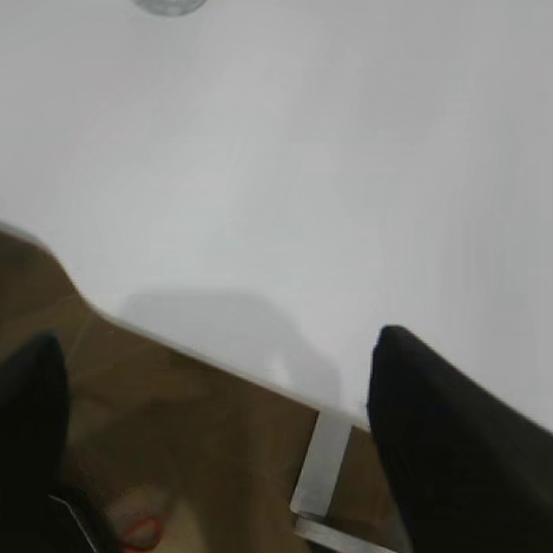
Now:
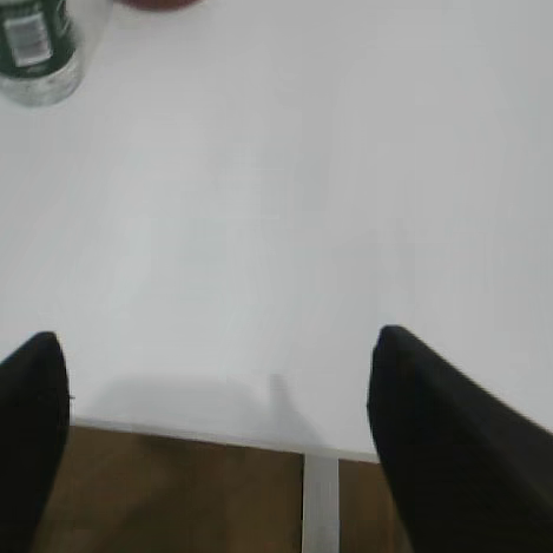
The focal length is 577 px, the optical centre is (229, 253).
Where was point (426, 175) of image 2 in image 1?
[542, 172]
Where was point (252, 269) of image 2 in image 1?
[332, 226]
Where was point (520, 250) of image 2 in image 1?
out of view
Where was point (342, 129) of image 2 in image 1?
[466, 100]
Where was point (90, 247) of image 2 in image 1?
[176, 162]
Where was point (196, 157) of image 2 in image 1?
[303, 94]
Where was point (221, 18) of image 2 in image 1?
out of view
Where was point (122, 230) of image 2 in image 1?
[211, 153]
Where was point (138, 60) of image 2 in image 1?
out of view
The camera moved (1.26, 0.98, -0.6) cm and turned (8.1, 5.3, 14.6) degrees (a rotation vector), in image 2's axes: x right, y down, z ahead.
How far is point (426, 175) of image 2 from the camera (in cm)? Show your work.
Same point in image 1: (542, 172)
Lens distortion: small
Without the rotation = (542, 172) rotated by (-8.1, -5.3, -14.6) degrees = (453, 190)
Disparity in x = 453 - 426 = 27 px
Pixels from centre = 453 - 229 = 224 px
Depth = (focal length * move right - pixels from centre * move ahead) / disparity = (577 * 1.26 - 224 * (-0.6)) / 27 = (727.02 - (-134.4)) / 27 = 861.42 / 27 = 31.9 cm
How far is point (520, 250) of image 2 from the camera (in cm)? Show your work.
Same point in image 1: out of view, so can't triangulate
Depth ~ 30.4 cm
